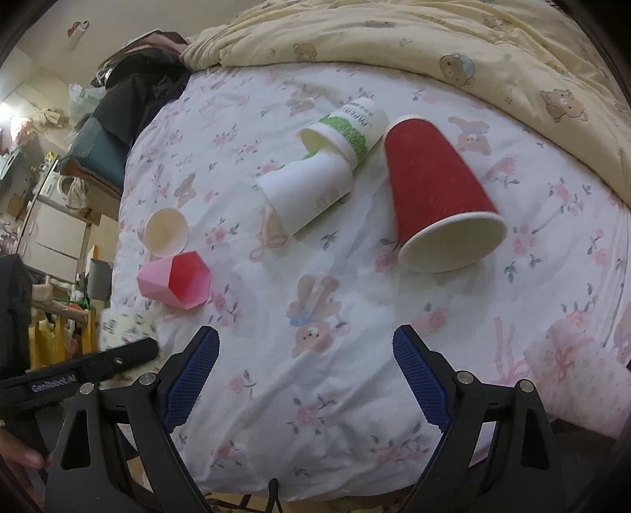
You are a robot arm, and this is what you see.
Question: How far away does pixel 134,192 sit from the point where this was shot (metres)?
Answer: 0.425 meters.

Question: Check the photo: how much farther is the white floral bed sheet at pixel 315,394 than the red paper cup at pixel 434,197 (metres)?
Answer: 0.048 meters.

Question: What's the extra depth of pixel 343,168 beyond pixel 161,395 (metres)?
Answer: 0.148 meters.

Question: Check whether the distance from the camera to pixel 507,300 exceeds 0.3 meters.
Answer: No.

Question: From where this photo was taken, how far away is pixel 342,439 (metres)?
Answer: 0.162 meters.

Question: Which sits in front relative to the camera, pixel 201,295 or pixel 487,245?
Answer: Pixel 487,245.

